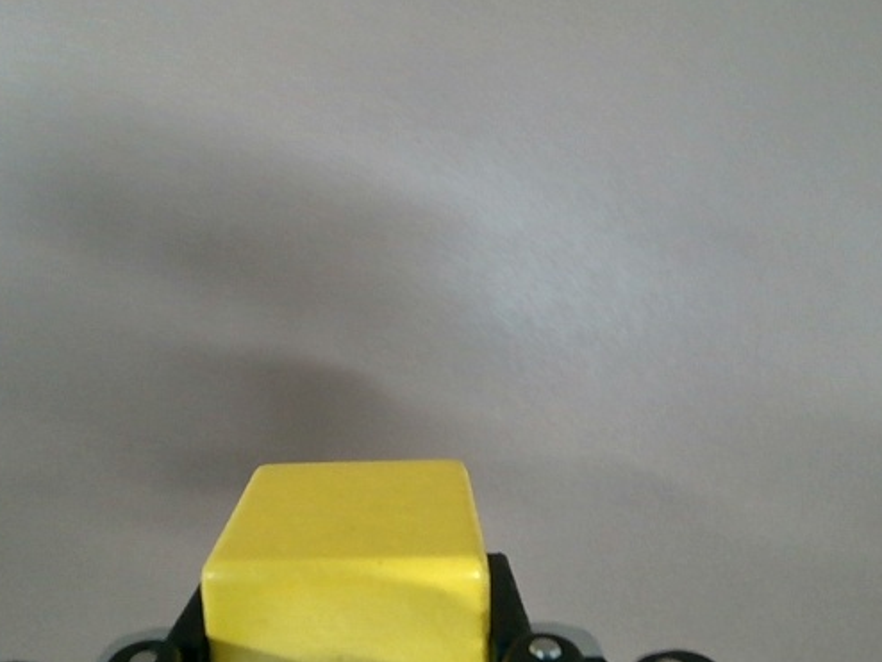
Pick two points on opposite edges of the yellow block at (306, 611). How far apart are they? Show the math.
Physical span ≈ 4.9 cm
Edges: (206, 611), (488, 611)
Span in pixels = 488 − 206 = 282 px
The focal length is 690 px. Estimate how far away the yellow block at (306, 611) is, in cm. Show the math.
Depth = focal length × physical span / span in pixels = 690 × 4.9 / 282 = 12.0 cm
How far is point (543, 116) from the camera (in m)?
0.244
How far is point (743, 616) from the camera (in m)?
0.271
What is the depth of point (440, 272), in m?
0.251
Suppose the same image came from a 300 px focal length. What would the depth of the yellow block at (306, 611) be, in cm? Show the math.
Depth = focal length × physical span / span in pixels = 300 × 4.9 / 282 = 5.2 cm
